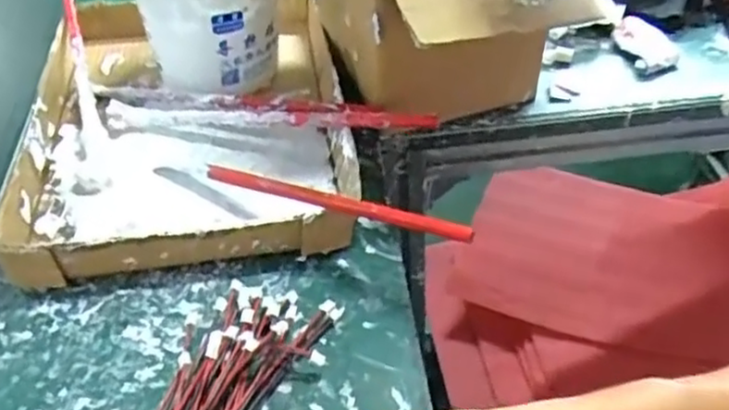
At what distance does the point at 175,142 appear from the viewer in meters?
0.56

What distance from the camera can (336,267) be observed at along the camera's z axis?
0.47 meters

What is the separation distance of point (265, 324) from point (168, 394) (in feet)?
0.22

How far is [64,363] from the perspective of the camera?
16.56 inches

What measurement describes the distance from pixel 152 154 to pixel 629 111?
38.3cm

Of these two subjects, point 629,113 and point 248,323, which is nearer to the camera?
point 248,323

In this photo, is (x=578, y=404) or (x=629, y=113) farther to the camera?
(x=629, y=113)

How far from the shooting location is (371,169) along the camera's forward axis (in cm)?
53.6

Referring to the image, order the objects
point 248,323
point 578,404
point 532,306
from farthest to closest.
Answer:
point 532,306, point 248,323, point 578,404

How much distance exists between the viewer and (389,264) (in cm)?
46.8

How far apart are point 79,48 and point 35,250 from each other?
239 mm

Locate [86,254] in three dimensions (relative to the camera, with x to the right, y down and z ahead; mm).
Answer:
(-176, 31, 448)

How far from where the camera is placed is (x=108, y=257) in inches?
17.85

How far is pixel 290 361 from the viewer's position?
409 millimetres

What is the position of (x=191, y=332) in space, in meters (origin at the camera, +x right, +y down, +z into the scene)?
(-0.105, 0.078, 0.430)

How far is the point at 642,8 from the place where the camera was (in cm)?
64.6

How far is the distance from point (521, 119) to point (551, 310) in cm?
49.9

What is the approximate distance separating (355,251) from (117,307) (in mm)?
157

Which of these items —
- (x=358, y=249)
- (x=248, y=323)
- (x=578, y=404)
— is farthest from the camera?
(x=358, y=249)

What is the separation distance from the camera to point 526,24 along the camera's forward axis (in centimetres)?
43.9

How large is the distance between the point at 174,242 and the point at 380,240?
0.445 ft

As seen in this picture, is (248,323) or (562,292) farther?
(562,292)

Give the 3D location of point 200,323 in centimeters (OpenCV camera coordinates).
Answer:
(-10.1, 7.3, 43.5)
